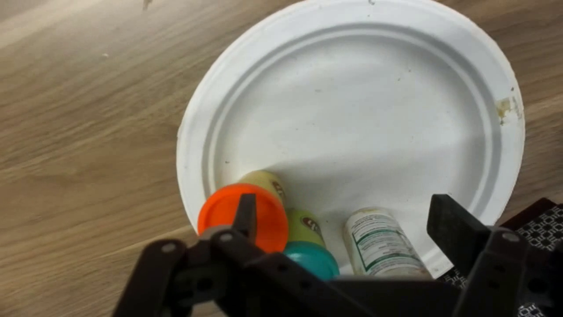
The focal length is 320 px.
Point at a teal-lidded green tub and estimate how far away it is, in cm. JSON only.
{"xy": [305, 228], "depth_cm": 20.8}
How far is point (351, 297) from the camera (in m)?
0.085
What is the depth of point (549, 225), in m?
0.216
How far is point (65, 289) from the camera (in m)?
0.261
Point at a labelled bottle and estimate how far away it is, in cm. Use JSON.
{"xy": [382, 244], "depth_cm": 19.7}
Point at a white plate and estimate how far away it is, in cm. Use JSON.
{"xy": [360, 96], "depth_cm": 20.4}
